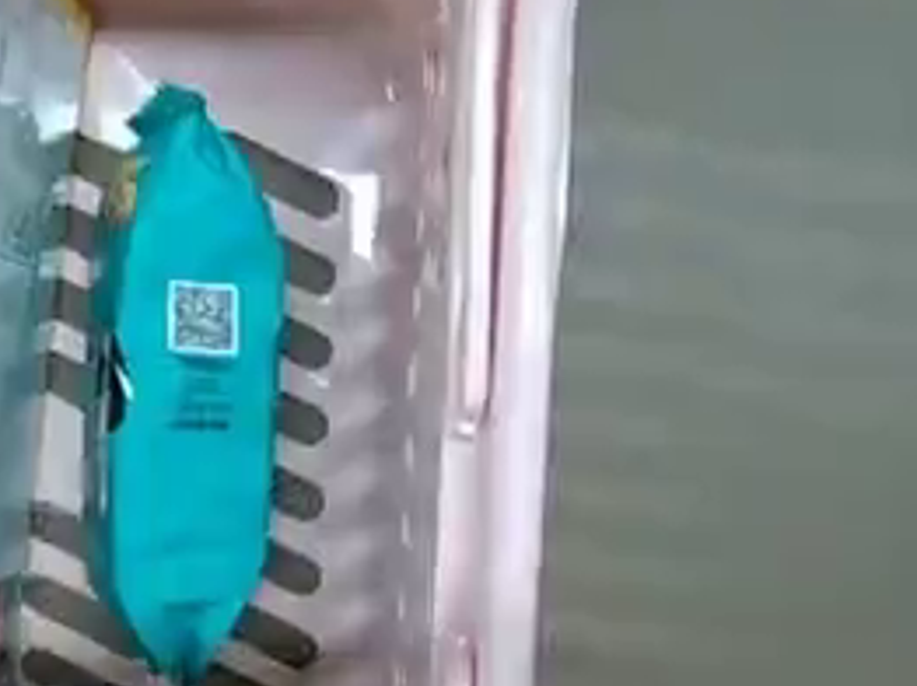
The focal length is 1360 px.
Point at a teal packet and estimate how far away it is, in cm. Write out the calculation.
Location: (194, 250)
Edge pixels: (170, 676), (199, 99)
Size in the image = √((199 − 170)² + (676 − 99)²) = 578 px
True size ≈ 11.9 cm
Distance from the camera = focal length × true size / size in the image = 1360 × 11.9 / 578 = 28.0 cm
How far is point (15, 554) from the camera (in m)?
0.318
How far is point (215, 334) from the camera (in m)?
0.285
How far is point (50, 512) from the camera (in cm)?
33.1
